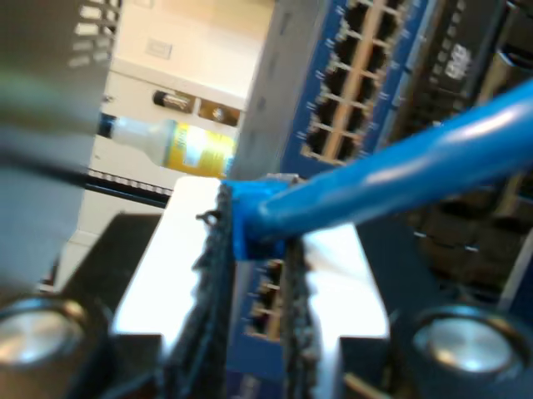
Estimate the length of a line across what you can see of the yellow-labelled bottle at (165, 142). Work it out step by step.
Actual size ~ 6.8 cm
Edges: (159, 166), (172, 119)
Size in the image = sqrt((172 - 159)**2 + (166 - 119)**2) = 49 px
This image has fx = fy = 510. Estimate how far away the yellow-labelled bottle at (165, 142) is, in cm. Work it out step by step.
Distance from the camera = focal length * actual size / size in the image = 510 * 6.8 / 49 = 70.8 cm
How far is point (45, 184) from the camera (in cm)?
43.0
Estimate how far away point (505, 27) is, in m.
0.22
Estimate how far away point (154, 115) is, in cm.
264.5
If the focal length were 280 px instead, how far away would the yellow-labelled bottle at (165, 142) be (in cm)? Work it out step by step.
Distance from the camera = focal length * actual size / size in the image = 280 * 6.8 / 49 = 38.9 cm
